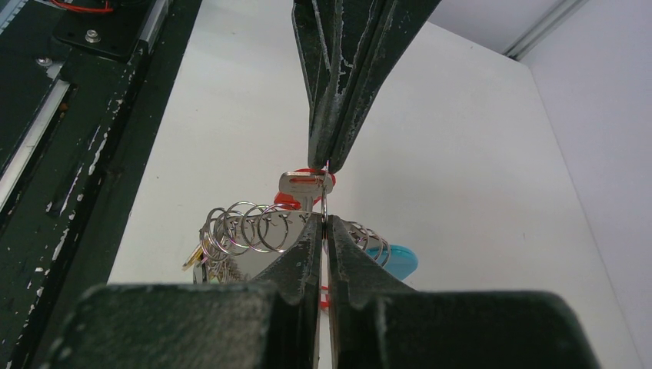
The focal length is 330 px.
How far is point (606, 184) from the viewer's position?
566 millimetres

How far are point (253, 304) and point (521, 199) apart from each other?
1.963 ft

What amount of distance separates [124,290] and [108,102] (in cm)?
37.9

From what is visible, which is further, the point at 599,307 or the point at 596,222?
the point at 596,222

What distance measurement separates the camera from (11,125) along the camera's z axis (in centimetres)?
29.2

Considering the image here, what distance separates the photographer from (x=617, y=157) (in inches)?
21.96

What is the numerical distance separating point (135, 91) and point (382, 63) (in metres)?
0.344

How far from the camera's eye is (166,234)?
0.306 meters

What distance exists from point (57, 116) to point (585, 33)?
2.878 feet

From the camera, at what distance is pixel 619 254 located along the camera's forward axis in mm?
529

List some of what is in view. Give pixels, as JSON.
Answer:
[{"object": "red tag", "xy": [287, 200]}]

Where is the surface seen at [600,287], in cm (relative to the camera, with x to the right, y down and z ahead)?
(42.8, 16.2, 51.5)

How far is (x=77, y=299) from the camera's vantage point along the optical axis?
0.264 metres

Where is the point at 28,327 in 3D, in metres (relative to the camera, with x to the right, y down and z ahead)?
(-0.220, 0.105, 0.240)

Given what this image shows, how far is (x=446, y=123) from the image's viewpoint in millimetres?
548

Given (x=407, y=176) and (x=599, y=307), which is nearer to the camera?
(x=407, y=176)

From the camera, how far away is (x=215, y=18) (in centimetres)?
45.0
